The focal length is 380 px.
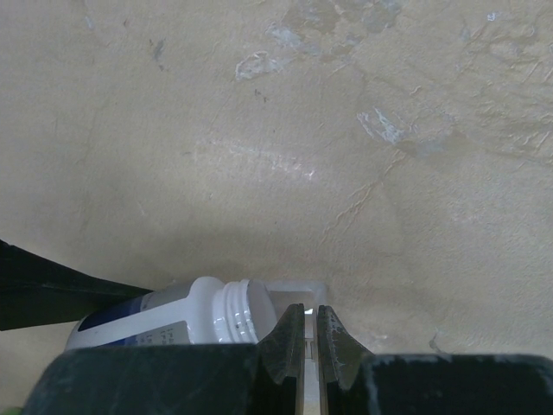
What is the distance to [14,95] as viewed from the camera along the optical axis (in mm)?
269

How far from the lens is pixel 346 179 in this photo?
0.637 feet

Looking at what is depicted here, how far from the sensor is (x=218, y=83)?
21.7cm

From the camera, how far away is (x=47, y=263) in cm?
17.2

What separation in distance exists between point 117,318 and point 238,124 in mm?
115

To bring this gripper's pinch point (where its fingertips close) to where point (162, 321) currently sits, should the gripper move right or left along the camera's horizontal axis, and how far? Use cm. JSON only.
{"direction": "left", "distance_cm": 6.1}

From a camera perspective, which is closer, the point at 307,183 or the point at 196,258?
the point at 307,183

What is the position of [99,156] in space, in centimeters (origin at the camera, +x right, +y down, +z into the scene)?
(-10.9, -3.2, 24.7)

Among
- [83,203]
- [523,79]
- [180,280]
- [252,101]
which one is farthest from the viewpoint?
[83,203]

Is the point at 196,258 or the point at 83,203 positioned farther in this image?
the point at 83,203

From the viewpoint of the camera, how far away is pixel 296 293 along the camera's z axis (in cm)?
20.1

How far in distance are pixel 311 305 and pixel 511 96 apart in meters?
0.143

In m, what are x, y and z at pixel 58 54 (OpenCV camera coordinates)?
(-0.138, -0.097, 0.255)

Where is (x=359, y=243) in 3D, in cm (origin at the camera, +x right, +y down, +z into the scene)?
(4.4, 1.9, 19.3)

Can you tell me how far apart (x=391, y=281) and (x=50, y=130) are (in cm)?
23.4

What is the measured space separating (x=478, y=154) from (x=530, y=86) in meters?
0.039

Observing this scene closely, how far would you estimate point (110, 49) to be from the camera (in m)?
0.242

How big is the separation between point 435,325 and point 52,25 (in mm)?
293

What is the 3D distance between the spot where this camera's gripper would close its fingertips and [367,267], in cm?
5.8

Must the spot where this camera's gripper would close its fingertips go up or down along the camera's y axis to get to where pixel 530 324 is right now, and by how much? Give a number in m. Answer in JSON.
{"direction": "down", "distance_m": 0.019}

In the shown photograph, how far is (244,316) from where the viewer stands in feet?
0.516

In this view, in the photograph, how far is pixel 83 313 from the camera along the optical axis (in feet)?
0.642

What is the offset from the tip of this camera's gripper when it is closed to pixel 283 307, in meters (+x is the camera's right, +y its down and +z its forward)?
(-0.010, 0.015, 0.056)

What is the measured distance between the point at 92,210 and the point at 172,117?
8.1 cm

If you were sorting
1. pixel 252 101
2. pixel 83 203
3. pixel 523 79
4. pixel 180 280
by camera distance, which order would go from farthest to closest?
1. pixel 83 203
2. pixel 180 280
3. pixel 252 101
4. pixel 523 79

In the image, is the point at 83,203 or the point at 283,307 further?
the point at 83,203

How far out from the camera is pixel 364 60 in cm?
18.9
